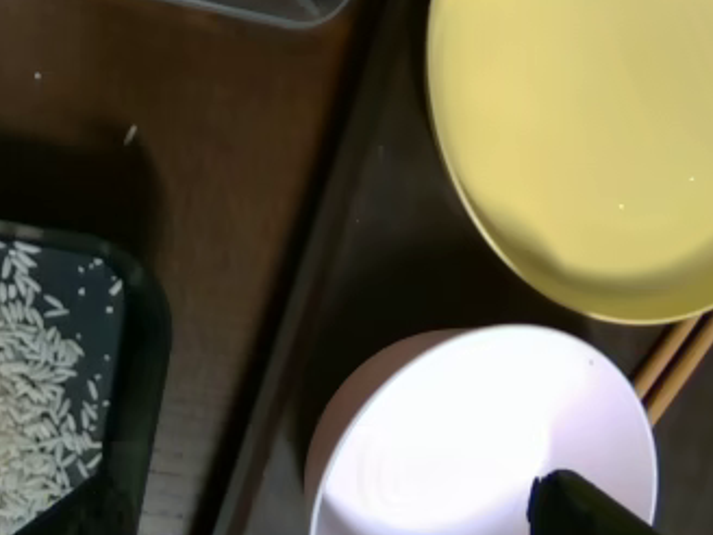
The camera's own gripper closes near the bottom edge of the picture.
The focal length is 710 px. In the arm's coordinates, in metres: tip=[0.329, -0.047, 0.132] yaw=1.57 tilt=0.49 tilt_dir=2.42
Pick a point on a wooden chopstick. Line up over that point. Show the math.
Wooden chopstick: pixel (677, 357)
Going straight down, the gripper lands at: (180, 324)
Error right in the picture ≈ 0.202 m
Error up in the picture ≈ -0.024 m
Picture right, in the arm's axes = (cos(yaw), sin(yaw)) = (cos(1.57), sin(1.57)) = (0.001, 1.000)
Picture up, in the arm's axes = (-sin(yaw), cos(yaw)) = (-1.000, 0.001)
Move = error right × picture right + error up × picture up = 0.202 × (0.001, 1.000) + (-0.024) × (-1.000, 0.001) = (0.024, 0.202) m
Target = tip + move = (0.329, -0.047) + (0.024, 0.202) = (0.353, 0.155) m
Distance to move = √(0.024² + 0.202²) = 0.203 m
Lined up already (within 0.02 m)? 0.203 ≥ 0.02, so no
